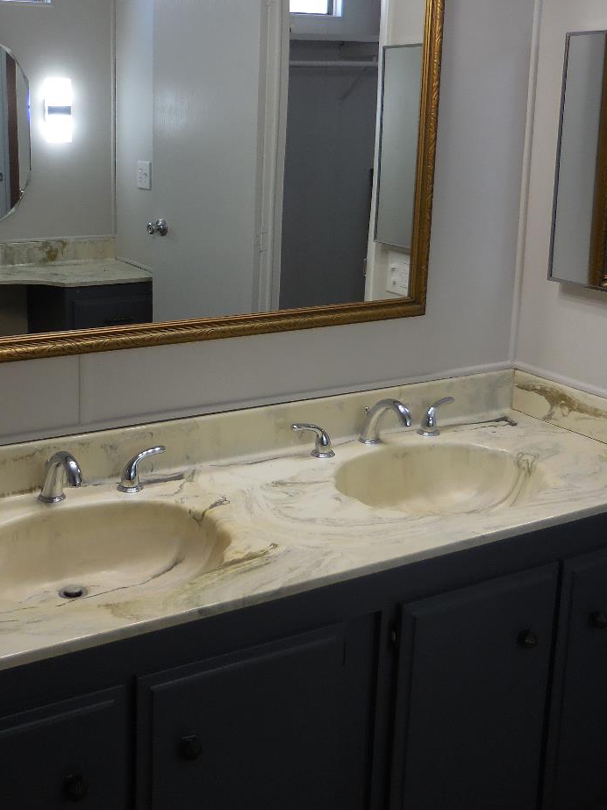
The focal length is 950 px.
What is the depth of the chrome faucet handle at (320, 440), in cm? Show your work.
Edge pixels: (302, 422), (331, 458)
Physical size ≈ 9.5 cm
Apparent size = √((331 - 302)² + (458 - 422)²) = 46 px
Distance = focal length · physical size / apparent size = 950 · 9.5 / 46 = 196.2 cm
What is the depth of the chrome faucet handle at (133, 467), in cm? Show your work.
Edge pixels: (157, 445), (126, 493)
Physical size ≈ 10.8 cm
Apparent size = √((157 - 126)² + (493 - 445)²) = 57 px
Distance = focal length · physical size / apparent size = 950 · 10.8 / 57 = 180.0 cm
